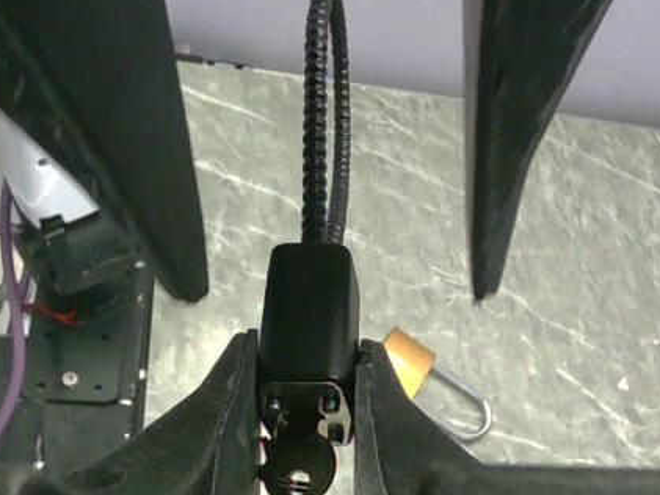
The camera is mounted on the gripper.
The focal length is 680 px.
Operator: I need to know if the dark key at (297, 478) is closer than 7in to the camera.
Robot: Yes.
Operator: depth of point (112, 195)
Robot: 4.7in.
Operator: Would you say point (54, 445) is behind point (43, 3), depth-wise, from the camera's view?
Robot: Yes.
Operator: What depth would a depth sensor at the camera report for point (402, 184)?
Robot: 27.0in.
Operator: Please verify whether the lens is less than 9in from point (475, 24).
Robot: Yes.
Operator: From the camera, how far is point (35, 295)?
Robot: 20.7in.
